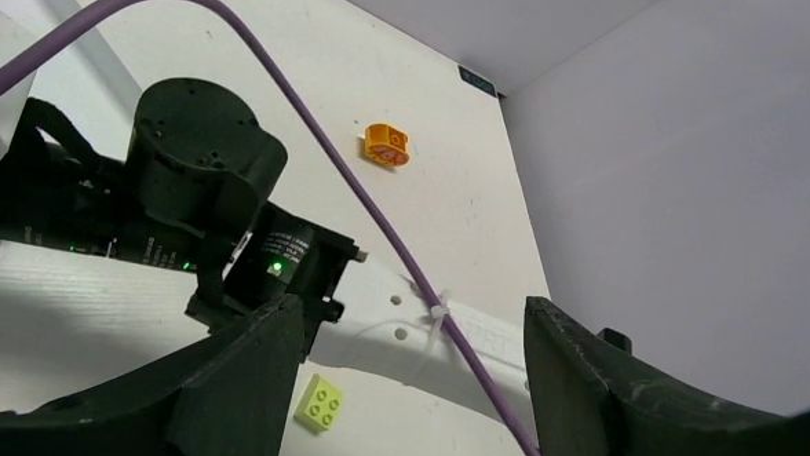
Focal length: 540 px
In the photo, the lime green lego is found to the left of the gripper.
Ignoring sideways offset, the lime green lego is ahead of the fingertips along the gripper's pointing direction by 116 mm.
